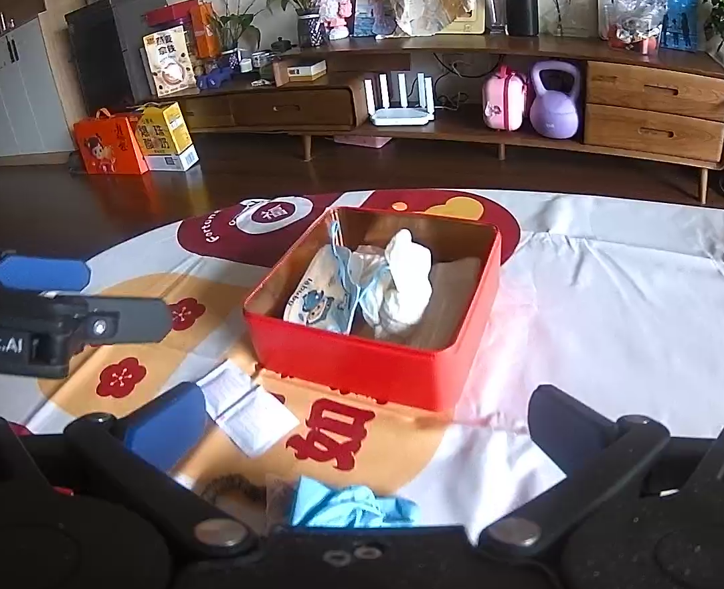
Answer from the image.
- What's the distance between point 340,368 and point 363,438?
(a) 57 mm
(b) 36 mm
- (a)
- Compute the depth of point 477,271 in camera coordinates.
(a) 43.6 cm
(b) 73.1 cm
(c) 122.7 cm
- (a)
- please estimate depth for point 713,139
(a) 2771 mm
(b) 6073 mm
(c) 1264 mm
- (c)
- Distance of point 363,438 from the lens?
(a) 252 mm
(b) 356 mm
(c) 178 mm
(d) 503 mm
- (b)
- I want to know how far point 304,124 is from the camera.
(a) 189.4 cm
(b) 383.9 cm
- (a)
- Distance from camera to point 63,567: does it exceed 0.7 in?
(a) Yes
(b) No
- (a)
